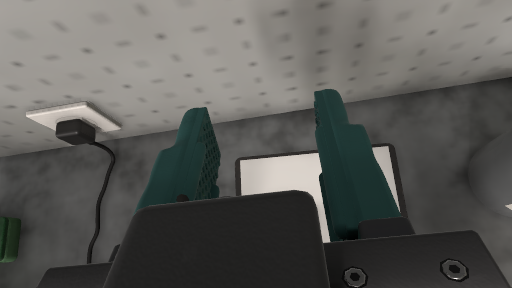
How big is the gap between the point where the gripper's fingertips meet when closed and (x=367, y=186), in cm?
7.1

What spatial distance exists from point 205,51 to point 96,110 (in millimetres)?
184

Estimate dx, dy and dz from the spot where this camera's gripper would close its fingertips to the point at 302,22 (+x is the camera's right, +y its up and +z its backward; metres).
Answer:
(0.040, 0.106, -0.168)

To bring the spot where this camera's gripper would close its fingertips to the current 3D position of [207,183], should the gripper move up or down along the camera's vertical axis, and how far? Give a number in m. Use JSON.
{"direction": "down", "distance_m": 0.025}

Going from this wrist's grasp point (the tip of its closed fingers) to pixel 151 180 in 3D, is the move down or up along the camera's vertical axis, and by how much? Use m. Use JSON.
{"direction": "down", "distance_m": 0.021}

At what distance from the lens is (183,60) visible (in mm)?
366

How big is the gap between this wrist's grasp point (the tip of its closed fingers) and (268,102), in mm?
330

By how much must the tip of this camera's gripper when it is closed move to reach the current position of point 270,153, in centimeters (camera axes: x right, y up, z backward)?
(1.8, -2.3, -35.1)

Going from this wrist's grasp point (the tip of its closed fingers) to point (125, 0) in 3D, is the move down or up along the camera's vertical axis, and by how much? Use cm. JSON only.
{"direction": "up", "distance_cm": 10.7}

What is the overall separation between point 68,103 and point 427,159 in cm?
47.4

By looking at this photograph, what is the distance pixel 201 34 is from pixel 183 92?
0.12m

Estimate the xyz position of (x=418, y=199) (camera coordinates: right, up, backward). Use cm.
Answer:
(21.5, -7.3, -45.7)

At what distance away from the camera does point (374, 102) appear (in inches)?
19.96

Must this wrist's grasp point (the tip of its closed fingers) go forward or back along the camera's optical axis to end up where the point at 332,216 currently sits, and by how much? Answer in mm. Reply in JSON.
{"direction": "back", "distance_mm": 65}

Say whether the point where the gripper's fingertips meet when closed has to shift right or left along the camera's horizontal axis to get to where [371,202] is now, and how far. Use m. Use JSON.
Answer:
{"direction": "right", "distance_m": 0.027}

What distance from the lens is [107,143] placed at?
56.0 centimetres

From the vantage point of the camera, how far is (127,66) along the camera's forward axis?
366mm

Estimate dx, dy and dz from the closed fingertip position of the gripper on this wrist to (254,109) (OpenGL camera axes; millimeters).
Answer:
(-6, 41, -344)

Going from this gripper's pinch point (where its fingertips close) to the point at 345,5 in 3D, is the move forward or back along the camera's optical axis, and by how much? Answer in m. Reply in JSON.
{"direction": "forward", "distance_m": 0.152}

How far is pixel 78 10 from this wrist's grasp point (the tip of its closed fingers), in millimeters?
219
